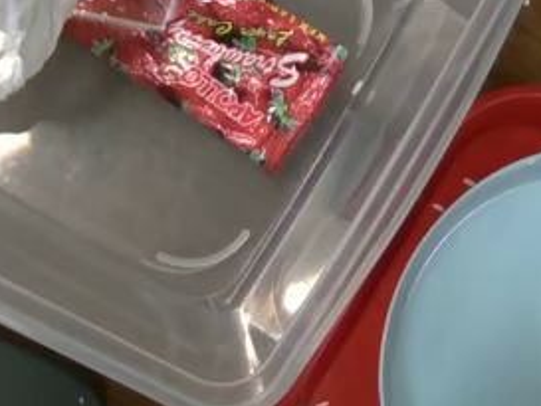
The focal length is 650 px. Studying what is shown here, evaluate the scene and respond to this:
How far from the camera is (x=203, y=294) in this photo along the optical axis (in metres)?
0.265

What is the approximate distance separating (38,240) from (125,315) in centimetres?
4.5

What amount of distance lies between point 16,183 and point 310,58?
123 mm

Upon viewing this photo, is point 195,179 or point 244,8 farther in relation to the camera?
point 195,179

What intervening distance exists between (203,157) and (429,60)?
0.325ft

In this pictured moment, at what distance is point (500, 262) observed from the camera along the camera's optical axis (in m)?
0.276

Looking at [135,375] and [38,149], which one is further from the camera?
[38,149]

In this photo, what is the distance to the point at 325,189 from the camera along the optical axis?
0.268 meters

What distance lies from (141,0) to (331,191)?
0.103 meters

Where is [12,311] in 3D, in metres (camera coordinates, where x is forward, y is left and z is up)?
(0.165, 0.063, -0.027)

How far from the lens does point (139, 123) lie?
26.1cm

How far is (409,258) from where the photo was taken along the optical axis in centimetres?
27.2

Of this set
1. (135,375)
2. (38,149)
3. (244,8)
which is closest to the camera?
(135,375)

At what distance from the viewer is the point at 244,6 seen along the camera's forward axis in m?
0.234

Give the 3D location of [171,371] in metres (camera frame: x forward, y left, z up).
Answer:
(0.171, 0.026, -0.045)

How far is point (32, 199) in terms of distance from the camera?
259 millimetres

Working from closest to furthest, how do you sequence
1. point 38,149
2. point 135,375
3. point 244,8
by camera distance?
point 135,375 < point 244,8 < point 38,149

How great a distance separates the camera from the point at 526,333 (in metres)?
0.278

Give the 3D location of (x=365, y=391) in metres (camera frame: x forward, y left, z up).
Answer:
(0.272, -0.041, -0.081)

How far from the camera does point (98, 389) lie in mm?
266

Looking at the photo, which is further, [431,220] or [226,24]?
[431,220]

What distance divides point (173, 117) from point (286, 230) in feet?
0.210
